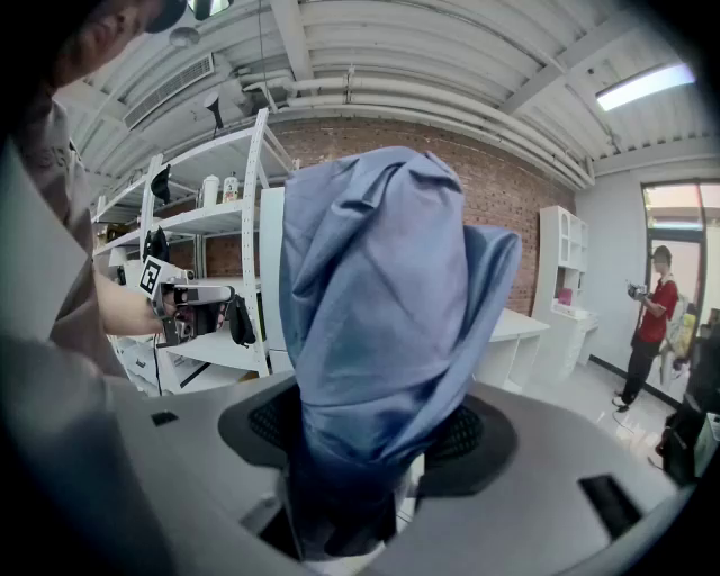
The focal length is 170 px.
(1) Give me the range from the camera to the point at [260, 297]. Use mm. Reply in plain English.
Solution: In camera coordinates, the point at [260, 297] has a depth of 915 mm.
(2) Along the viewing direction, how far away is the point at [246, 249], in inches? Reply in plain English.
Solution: Measured from the camera, the point at [246, 249] is 27.6 in away.
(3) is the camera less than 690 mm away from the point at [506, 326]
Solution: No
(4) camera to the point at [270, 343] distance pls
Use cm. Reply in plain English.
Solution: The range from the camera to the point at [270, 343] is 84.1 cm.
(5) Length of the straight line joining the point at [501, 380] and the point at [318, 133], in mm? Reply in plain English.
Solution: The direct distance between the point at [501, 380] and the point at [318, 133] works out to 2684 mm.
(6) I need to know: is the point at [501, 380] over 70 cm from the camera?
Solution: Yes
